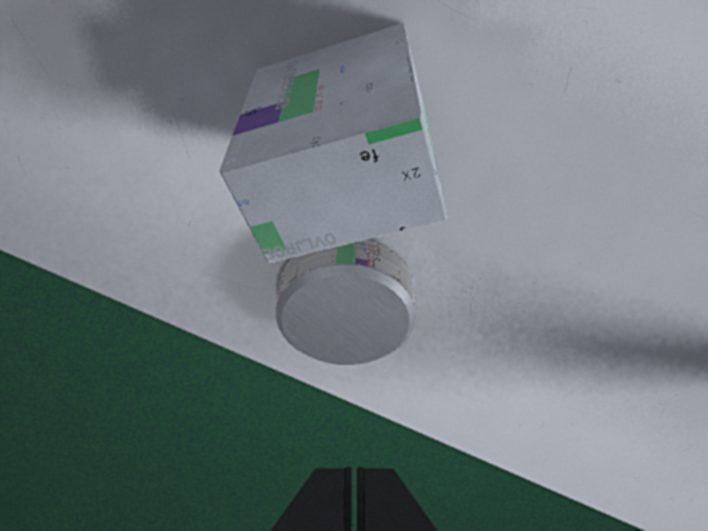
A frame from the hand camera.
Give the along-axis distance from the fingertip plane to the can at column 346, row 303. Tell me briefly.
17.7 centimetres more.
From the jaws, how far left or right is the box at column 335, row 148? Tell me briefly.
Close to 0.7 centimetres to the left.
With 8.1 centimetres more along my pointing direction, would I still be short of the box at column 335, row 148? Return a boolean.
true
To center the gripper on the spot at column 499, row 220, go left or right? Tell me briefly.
Going by the photo, right.
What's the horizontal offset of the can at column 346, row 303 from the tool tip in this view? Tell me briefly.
0.5 centimetres to the left, approximately.
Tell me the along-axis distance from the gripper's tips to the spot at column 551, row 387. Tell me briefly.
The spot at column 551, row 387 is 21.3 centimetres ahead.
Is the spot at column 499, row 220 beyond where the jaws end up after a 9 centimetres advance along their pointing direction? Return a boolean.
true
